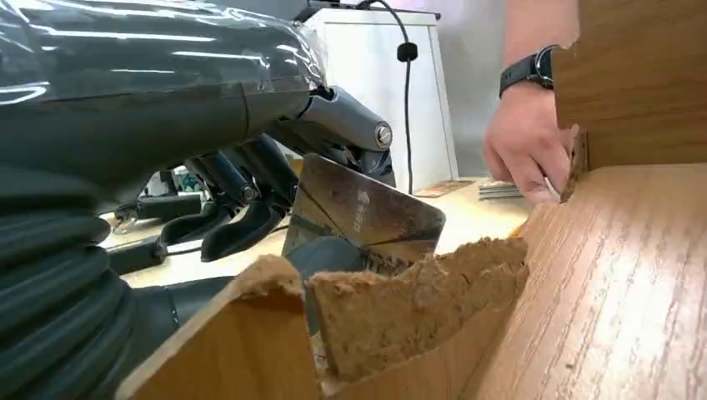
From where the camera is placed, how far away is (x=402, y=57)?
492 mm

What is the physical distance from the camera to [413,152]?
1.658 ft
